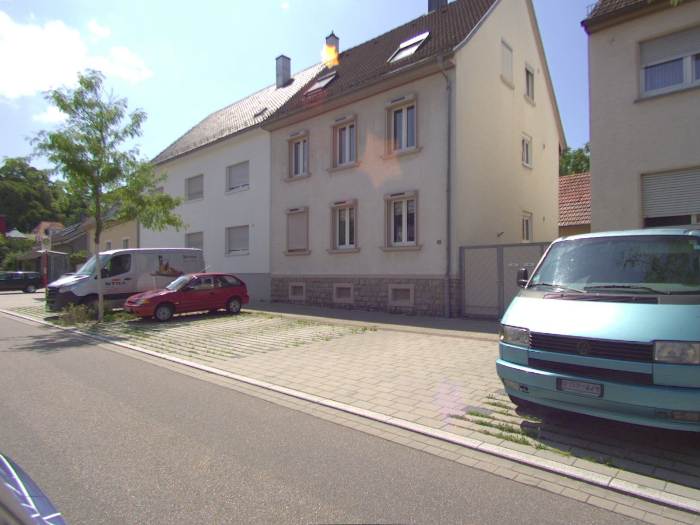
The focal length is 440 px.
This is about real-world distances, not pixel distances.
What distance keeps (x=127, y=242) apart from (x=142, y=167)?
624 inches

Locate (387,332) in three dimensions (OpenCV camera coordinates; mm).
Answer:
(917, 1642, 10513)

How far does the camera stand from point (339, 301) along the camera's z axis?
15467 mm

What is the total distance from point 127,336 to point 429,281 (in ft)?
26.8

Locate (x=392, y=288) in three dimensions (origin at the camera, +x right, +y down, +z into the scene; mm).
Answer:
(1366, 789, 13894)

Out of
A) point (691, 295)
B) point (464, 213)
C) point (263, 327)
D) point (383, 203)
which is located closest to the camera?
point (691, 295)

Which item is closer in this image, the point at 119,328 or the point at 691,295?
the point at 691,295

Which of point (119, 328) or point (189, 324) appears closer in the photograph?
point (119, 328)

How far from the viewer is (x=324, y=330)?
11258mm

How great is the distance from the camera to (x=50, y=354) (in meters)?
8.55

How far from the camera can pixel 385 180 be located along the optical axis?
1419 centimetres

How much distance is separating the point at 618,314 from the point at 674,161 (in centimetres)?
748

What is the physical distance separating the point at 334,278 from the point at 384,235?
8.84 feet

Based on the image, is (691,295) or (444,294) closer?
(691,295)

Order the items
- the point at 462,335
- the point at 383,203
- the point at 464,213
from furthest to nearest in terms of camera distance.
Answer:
the point at 383,203 > the point at 464,213 > the point at 462,335

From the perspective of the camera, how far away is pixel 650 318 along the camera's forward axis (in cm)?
337

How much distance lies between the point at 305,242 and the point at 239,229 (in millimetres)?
4869

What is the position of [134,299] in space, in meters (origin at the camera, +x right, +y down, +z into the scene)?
(-6.39, 1.07, 13.14)

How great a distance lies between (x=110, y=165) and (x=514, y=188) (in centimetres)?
1311

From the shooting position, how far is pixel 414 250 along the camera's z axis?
43.4 feet

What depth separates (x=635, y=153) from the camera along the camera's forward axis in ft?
30.9

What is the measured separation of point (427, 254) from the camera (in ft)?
42.7

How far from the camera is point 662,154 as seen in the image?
9.07m
